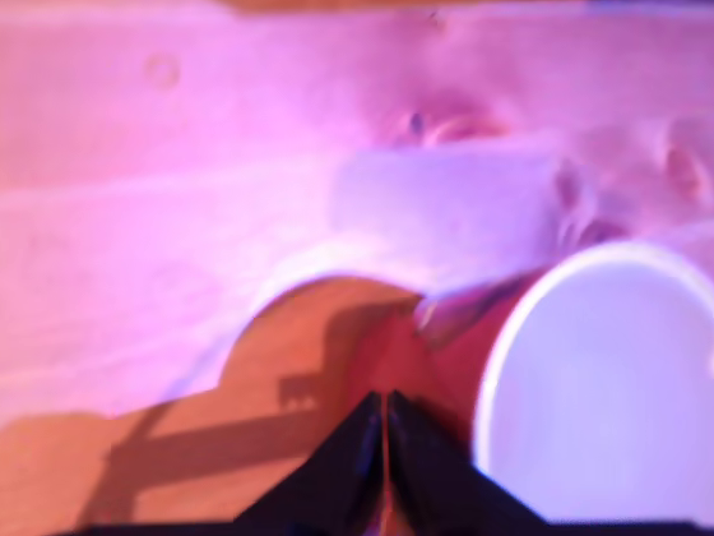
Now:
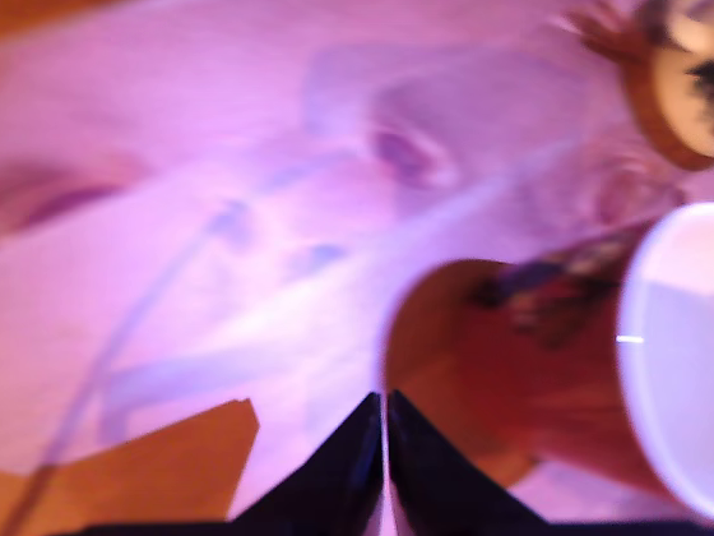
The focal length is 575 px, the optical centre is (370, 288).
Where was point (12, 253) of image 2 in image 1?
[435, 155]
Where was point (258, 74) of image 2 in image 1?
[603, 80]
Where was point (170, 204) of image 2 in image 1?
[531, 155]
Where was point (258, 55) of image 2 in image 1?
[606, 67]
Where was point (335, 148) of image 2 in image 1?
[641, 152]
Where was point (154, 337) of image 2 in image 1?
[502, 248]
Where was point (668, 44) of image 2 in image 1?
out of view
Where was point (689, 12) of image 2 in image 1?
out of view
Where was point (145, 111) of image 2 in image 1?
[531, 84]
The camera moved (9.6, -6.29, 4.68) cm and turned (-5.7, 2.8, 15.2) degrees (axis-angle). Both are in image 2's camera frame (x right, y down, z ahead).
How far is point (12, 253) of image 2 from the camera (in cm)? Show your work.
Match in image 1: (435, 155)
Lens distortion: small
Without the rotation = (435, 155) rotated by (5.7, -2.8, -15.2) degrees = (363, 85)
Disparity in x = 363 - 12 = 351 px
Pixels from centre = 363 - 370 = -7 px
Depth = (focal length * move right - pixels from centre * move ahead) / disparity = (575 * 9.6 - (-7) * 4.68) / 351 = (5520 - (-32.76)) / 351 = 5552.76 / 351 = 15.8 cm
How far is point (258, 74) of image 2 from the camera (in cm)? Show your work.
Match in image 1: (603, 80)
Lens distortion: small
Without the rotation = (603, 80) rotated by (5.7, -2.8, -15.2) degrees = (510, -36)
Disparity in x = 510 - 258 = 252 px
Pixels from centre = 510 - 370 = 140 px
Depth = (focal length * move right - pixels from centre * move ahead) / disparity = (575 * 9.6 - 140 * 4.68) / 252 = (5520 - 655.2) / 252 = 4864.8 / 252 = 19.3 cm
